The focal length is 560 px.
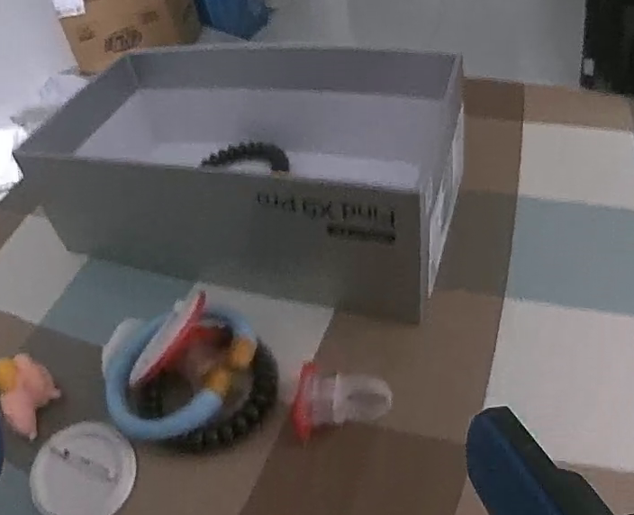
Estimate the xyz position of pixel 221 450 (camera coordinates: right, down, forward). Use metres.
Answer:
(-0.031, 0.065, 0.176)

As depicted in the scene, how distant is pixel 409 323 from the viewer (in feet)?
0.666

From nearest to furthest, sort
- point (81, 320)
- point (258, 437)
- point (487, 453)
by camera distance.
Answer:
point (487, 453) → point (258, 437) → point (81, 320)

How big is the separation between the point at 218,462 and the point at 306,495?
0.107 ft

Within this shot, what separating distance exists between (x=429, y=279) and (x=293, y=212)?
2.27 inches

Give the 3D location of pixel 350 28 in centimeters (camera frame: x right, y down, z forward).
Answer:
(10.1, -59.5, 136.6)

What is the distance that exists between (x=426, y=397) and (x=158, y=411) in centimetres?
9.2

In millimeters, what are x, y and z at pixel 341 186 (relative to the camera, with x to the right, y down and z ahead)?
(8, -21, 168)

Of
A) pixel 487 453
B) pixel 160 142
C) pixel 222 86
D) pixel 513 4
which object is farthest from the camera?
pixel 513 4

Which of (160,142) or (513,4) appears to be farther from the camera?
(513,4)

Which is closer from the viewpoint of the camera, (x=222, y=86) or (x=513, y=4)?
(x=222, y=86)

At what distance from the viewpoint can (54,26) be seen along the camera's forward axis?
3.553ft

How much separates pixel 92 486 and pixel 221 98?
0.198 meters

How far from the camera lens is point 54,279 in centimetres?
24.8

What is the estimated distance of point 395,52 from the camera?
8.97 inches

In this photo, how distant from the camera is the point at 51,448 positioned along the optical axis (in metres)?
0.178

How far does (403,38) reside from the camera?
4.232 feet

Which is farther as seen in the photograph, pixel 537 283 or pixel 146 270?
pixel 146 270

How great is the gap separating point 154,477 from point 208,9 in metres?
1.252

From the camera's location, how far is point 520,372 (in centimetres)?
18.1

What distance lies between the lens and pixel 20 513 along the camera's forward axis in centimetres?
16.2

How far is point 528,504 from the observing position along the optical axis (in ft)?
0.263

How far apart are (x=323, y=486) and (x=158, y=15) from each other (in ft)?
3.553
